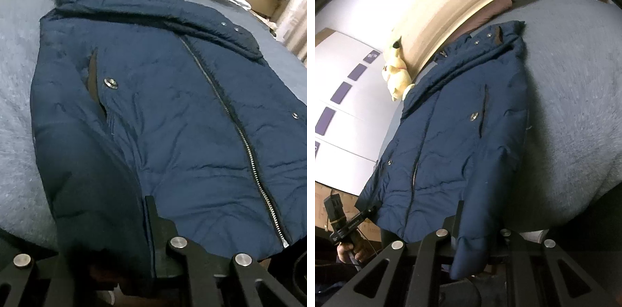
camera range to the navy padded jacket located at 163,119: 194mm
distance camera to pixel 151,173: 160mm
proximity winner pixel 238,70 vs pixel 291,163: pixel 291,163
